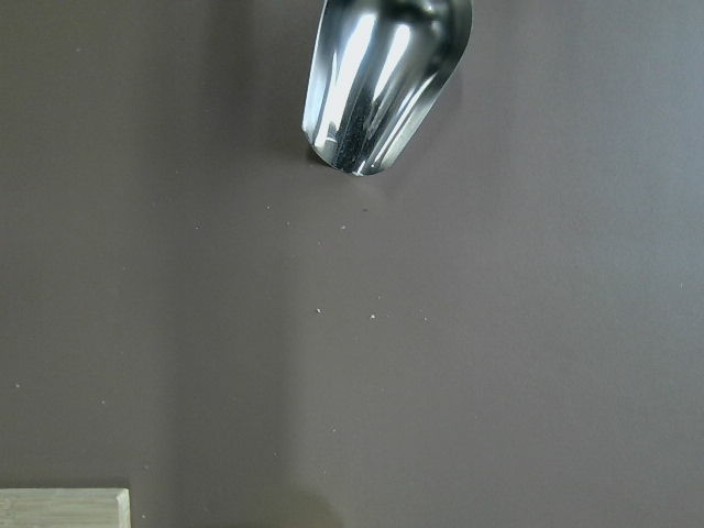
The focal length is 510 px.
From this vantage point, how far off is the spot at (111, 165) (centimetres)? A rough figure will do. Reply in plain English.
The spot at (111, 165) appears at a camera distance of 38 centimetres.
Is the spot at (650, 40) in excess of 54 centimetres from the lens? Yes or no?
No
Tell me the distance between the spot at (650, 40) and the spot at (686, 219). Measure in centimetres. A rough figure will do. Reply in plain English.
Measured point to point, the spot at (650, 40) and the spot at (686, 219) are 13 centimetres apart.
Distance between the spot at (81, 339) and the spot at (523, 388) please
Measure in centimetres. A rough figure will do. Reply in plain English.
The distance of the spot at (81, 339) from the spot at (523, 388) is about 33 centimetres.
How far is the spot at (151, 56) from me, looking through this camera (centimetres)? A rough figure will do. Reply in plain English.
By my estimate, the spot at (151, 56) is 37 centimetres from the camera.
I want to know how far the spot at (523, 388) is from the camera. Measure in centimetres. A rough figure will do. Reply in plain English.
The distance between the lens and the spot at (523, 388) is 37 centimetres.
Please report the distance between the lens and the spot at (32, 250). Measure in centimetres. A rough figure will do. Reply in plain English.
The camera is separated from the spot at (32, 250) by 38 centimetres.
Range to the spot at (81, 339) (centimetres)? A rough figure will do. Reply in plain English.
The z-distance from the camera to the spot at (81, 339) is 38 centimetres.
